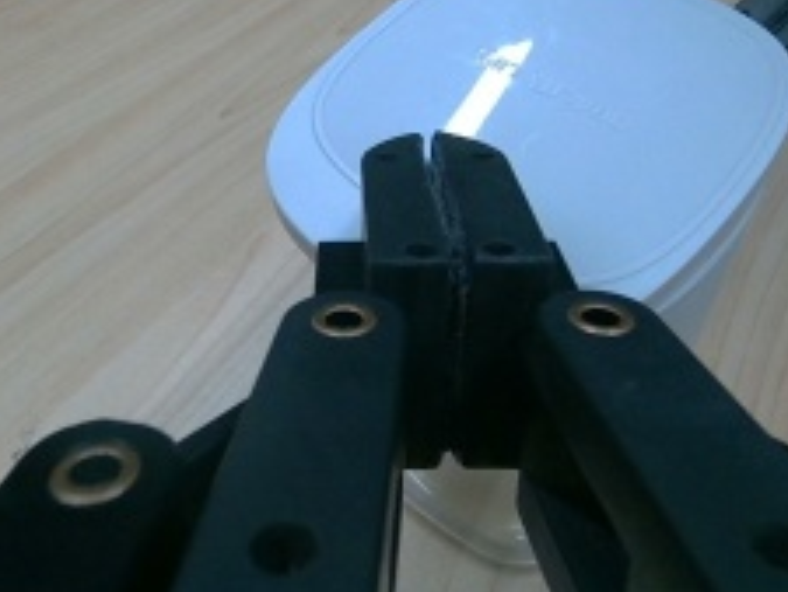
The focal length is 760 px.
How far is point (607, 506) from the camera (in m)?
0.06
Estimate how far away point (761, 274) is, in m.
0.25
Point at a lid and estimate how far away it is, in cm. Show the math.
Pixel: (551, 54)
Edge pixels: (314, 79), (775, 149)
Size in pixels = √((775 - 314)² + (149 - 79)²) = 466 px
Actual size ≈ 7.7 cm
Depth = focal length × actual size / size in pixels = 760 × 7.7 / 466 = 12.6 cm
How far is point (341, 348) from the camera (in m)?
0.07
